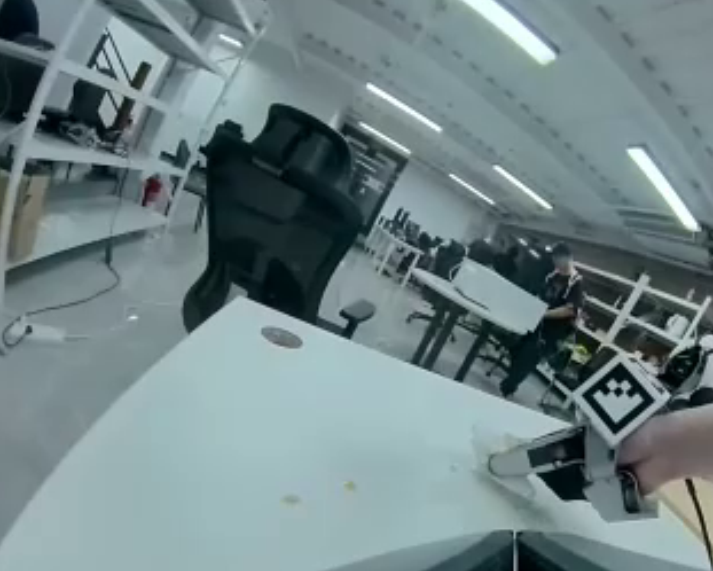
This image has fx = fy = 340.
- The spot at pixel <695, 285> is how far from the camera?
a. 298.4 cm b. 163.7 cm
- a
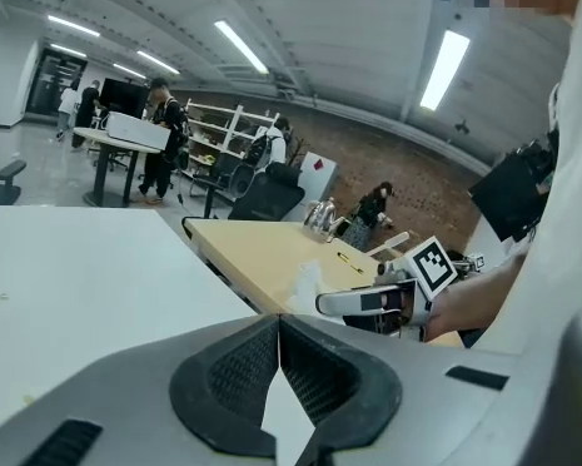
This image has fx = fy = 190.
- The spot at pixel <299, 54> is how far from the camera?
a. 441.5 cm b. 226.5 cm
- b
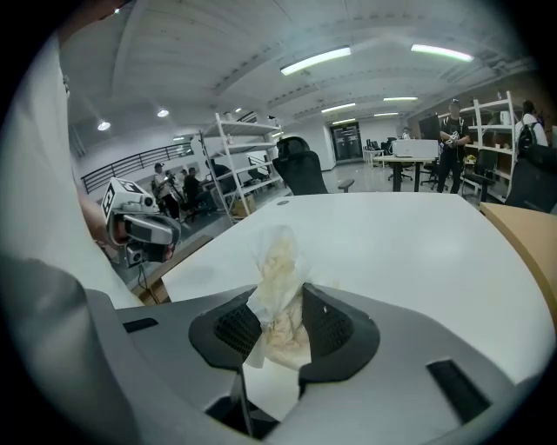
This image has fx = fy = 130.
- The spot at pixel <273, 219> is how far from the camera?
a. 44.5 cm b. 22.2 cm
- a
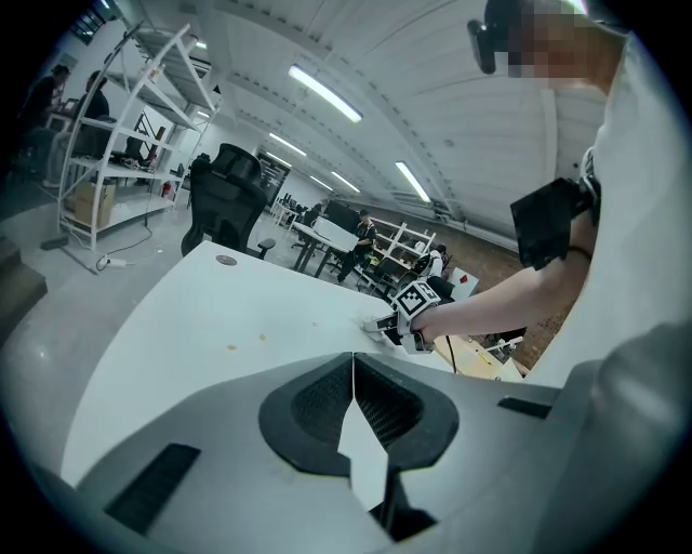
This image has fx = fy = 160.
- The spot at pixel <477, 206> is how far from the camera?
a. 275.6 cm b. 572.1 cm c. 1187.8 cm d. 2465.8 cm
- a
